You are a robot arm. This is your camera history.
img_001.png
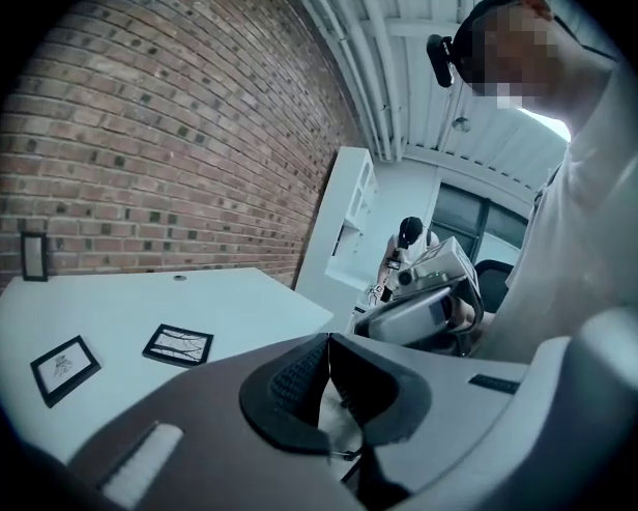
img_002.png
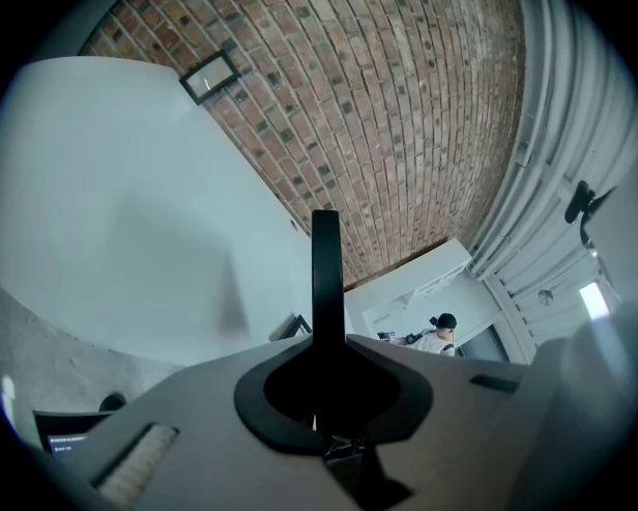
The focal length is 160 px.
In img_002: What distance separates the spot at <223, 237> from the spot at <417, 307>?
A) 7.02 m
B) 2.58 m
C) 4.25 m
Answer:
B
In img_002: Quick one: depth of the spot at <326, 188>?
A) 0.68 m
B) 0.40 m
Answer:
A
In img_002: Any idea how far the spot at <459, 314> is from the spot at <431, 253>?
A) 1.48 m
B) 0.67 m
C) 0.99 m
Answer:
A
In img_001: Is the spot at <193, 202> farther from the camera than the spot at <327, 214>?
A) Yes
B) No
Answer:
B
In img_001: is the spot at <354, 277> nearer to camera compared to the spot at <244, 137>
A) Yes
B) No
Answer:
B
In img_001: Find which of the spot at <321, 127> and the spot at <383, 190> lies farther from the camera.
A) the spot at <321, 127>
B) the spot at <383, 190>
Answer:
B
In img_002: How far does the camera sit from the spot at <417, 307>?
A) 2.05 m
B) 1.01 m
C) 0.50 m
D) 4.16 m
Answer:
A
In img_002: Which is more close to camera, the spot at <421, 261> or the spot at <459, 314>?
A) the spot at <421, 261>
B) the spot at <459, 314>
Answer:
A
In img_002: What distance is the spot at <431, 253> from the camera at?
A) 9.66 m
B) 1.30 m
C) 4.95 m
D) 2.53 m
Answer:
B
